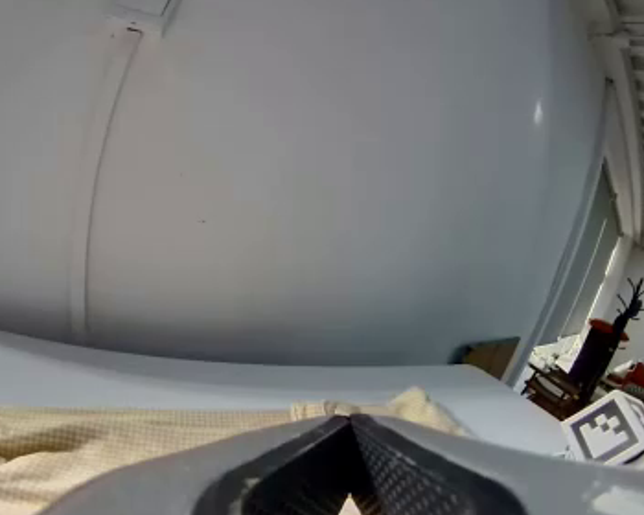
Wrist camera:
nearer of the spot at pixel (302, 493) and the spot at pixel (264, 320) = the spot at pixel (302, 493)
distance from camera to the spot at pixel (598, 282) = 288 centimeters
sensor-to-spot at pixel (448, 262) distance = 73 centimeters
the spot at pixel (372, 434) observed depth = 9 centimeters
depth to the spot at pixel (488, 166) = 70 centimeters
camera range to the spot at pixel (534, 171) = 84 centimeters
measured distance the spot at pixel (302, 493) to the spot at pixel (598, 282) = 488 centimeters
